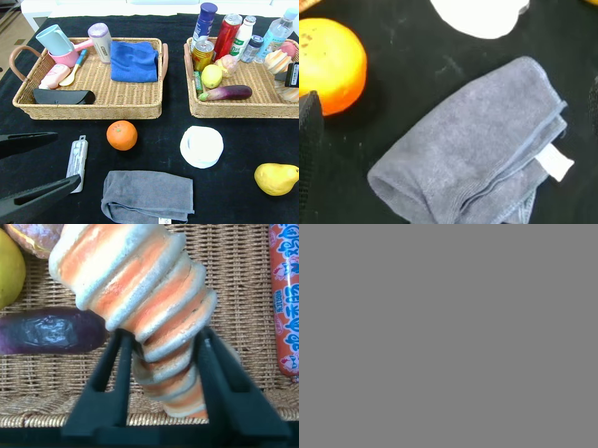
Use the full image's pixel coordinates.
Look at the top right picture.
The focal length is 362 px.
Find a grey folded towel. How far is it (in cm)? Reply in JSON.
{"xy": [473, 162], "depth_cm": 29.5}
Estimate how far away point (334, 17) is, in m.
0.330
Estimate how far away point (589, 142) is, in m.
0.361
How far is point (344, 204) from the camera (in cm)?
27.1
